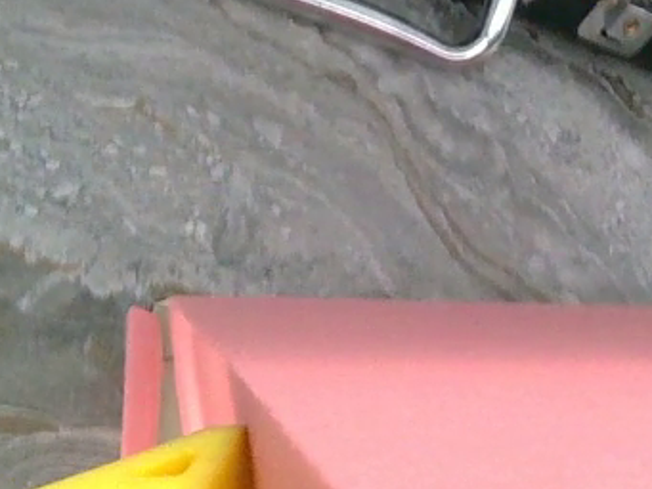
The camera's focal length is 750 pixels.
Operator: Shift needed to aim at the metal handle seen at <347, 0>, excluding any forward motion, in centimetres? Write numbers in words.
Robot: Three centimetres to the left and two centimetres up.
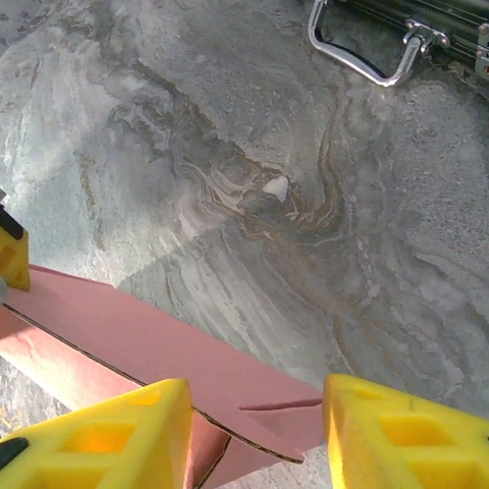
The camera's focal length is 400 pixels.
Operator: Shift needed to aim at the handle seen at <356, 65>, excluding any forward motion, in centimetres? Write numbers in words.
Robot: Eight centimetres to the right and seven centimetres up.
